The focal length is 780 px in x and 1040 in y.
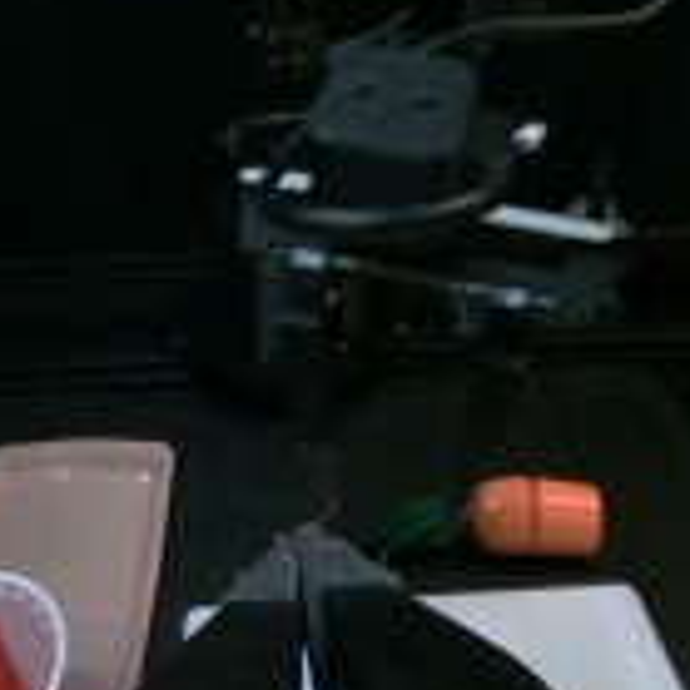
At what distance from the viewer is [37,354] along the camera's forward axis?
0.666m

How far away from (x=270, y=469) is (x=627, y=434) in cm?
26.0

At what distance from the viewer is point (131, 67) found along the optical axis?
74.2 cm

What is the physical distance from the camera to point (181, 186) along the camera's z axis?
0.781 metres

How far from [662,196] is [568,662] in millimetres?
476

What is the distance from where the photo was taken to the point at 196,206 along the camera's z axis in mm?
789

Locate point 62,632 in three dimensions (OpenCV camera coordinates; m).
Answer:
(-0.110, 0.084, 0.288)

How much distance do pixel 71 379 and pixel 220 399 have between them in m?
0.131

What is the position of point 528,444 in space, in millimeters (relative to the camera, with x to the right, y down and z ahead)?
(131, 54, 571)

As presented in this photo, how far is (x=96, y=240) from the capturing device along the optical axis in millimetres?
796

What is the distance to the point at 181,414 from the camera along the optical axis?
23.60 inches

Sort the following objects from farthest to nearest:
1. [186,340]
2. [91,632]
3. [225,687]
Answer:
[186,340]
[91,632]
[225,687]

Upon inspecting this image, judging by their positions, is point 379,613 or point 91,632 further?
point 91,632

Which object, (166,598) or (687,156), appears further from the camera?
(687,156)

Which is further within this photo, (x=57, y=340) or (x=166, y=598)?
(x=57, y=340)

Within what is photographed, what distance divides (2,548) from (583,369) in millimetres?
453

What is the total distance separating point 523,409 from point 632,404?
82 millimetres

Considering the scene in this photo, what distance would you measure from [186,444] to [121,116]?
0.306 meters

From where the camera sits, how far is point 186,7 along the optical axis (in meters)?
0.728

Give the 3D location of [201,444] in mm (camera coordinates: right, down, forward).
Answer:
(-107, 56, 570)

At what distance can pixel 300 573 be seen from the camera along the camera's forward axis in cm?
12.2

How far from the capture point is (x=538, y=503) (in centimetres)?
47.1

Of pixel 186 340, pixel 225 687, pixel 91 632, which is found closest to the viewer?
pixel 225 687
